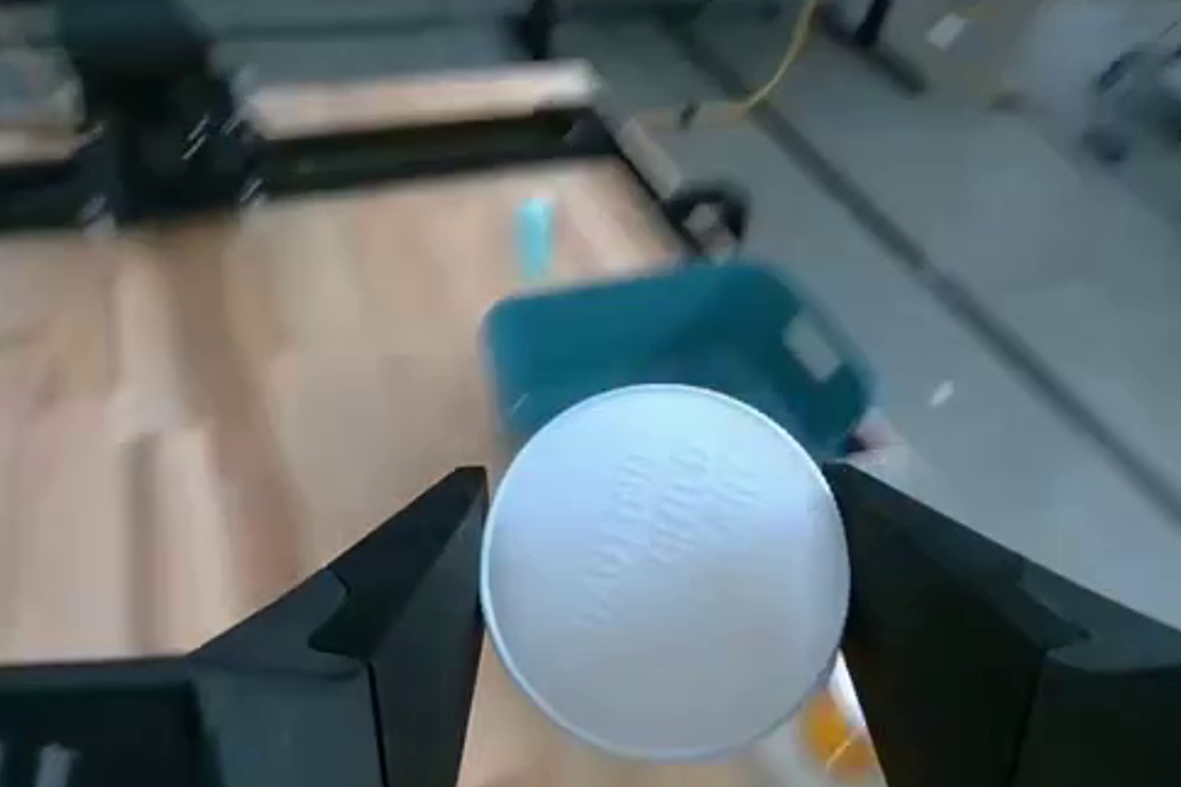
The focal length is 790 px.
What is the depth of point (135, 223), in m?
0.589
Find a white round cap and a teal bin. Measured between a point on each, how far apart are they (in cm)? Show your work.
White round cap: pixel (666, 558), depth ≈ 9.4 cm
Teal bin: pixel (710, 326), depth ≈ 53.3 cm
Offset in the image plane ≈ 8.8 cm
Depth offset = 53.3 - 9.4 = 43.9 cm
Straight-line distance = sqrt(offset in the image plane^2 + depth offset^2) = sqrt(8.8^2 + 43.9^2) = 44.8 cm
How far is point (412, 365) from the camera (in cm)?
52.2
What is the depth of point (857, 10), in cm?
355.0
